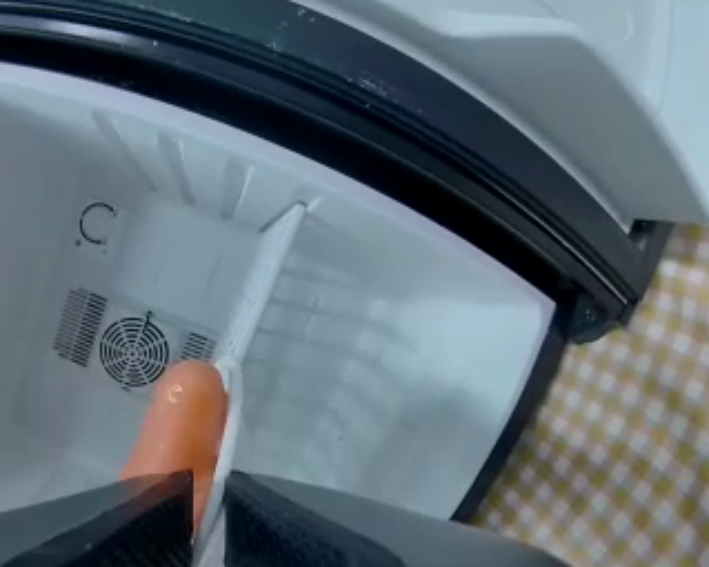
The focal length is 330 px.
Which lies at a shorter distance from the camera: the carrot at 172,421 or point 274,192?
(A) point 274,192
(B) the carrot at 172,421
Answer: (B) the carrot at 172,421
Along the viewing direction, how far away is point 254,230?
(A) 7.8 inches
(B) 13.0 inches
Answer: (B) 13.0 inches
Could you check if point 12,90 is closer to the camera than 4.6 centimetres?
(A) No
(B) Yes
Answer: (A) No
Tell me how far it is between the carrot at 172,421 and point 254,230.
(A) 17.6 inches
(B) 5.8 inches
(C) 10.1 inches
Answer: (C) 10.1 inches
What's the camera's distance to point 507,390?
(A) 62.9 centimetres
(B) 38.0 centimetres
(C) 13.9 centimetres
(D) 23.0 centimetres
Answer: (D) 23.0 centimetres
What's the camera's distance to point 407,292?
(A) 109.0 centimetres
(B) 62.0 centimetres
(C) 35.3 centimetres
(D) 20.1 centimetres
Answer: (C) 35.3 centimetres
